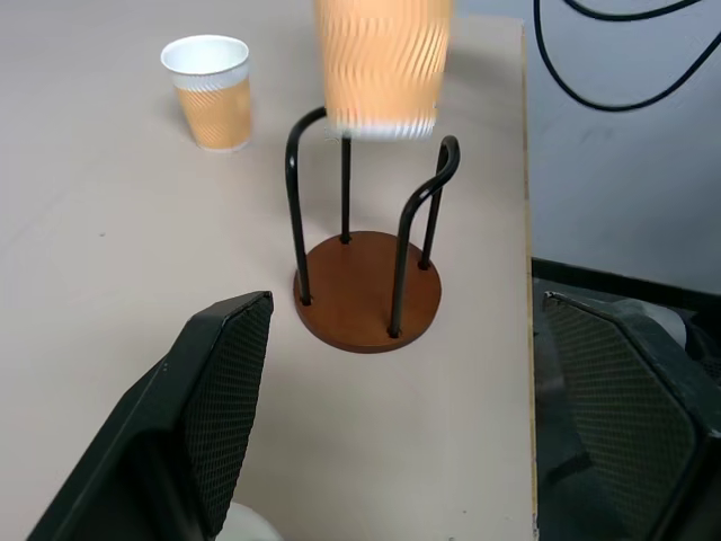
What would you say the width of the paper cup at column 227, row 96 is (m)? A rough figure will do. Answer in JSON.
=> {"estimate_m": 0.06}
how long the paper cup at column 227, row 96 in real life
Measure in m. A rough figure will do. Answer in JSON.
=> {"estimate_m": 0.10}
